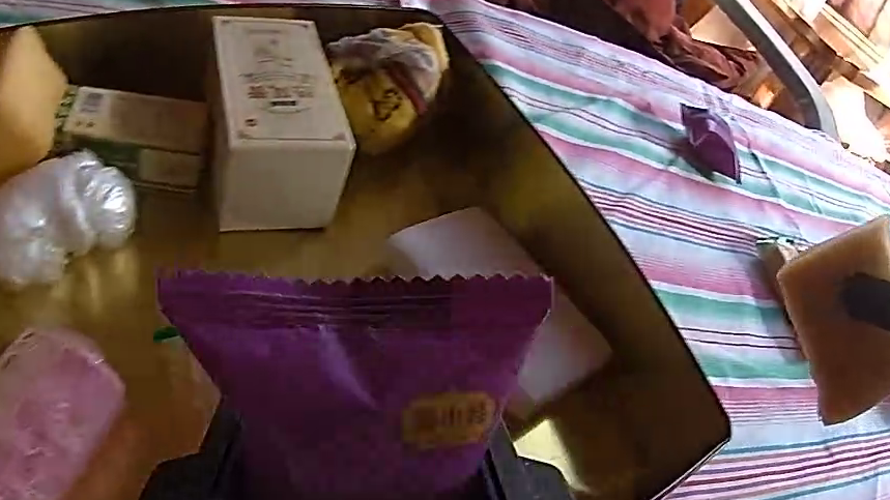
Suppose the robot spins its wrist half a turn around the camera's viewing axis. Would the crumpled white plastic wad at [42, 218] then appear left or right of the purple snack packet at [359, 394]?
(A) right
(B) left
A
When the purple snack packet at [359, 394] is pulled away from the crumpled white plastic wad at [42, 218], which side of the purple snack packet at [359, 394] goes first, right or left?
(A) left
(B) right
B
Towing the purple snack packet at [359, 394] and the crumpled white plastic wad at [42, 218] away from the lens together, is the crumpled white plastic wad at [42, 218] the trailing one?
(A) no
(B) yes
A
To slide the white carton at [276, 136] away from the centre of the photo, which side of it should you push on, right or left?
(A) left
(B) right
B
